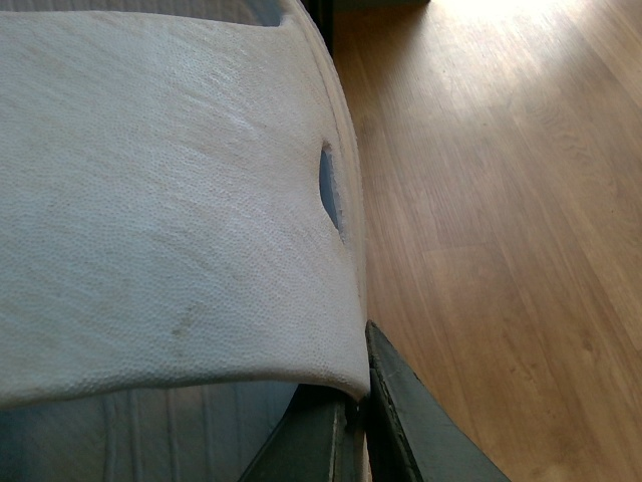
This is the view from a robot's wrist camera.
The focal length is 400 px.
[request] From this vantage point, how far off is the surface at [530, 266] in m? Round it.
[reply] 0.54
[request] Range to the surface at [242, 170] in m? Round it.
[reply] 0.07
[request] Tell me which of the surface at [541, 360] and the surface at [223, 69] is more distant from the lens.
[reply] surface at [541, 360]
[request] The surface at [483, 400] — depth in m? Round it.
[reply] 0.46
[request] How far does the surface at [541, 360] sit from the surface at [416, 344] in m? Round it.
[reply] 0.15
